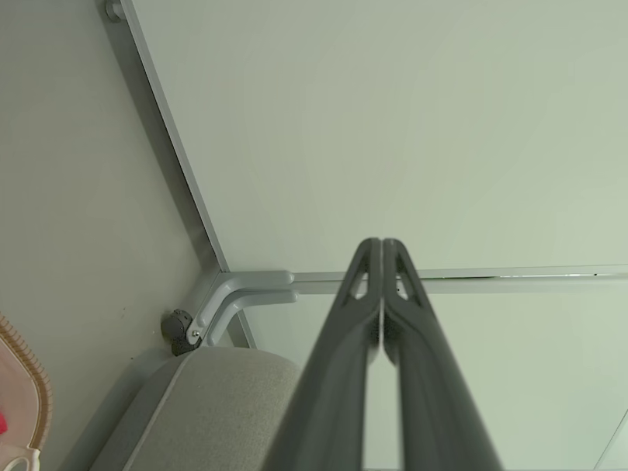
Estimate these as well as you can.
<question>How far into the scene is point column 266, row 7, counting from the camera, in centimetres?</question>
<answer>roughly 62.1 centimetres</answer>
<question>How far into the scene is point column 151, row 167, counting from the camera, in centimetres?</question>
<answer>roughly 84.0 centimetres</answer>
<question>How far into the scene is point column 474, row 79, counting from the camera, in centimetres?</question>
<answer>roughly 61.3 centimetres</answer>
<question>How far into the scene is point column 418, row 113, counting from the camera, in centimetres?</question>
<answer>roughly 67.0 centimetres</answer>
<question>How far into the scene is point column 171, row 461, counting from the camera, in centimetres?</question>
<answer>roughly 56.8 centimetres</answer>
<question>How far into the scene is point column 135, row 196, counting from the camera, in centimetres?</question>
<answer>roughly 79.0 centimetres</answer>
<question>What is the depth value of point column 366, row 188, in centimetres?</question>
<answer>roughly 78.2 centimetres</answer>
<question>How far from point column 266, row 7 is point column 366, row 188, in centimetres?</question>
<answer>roughly 36.6 centimetres</answer>
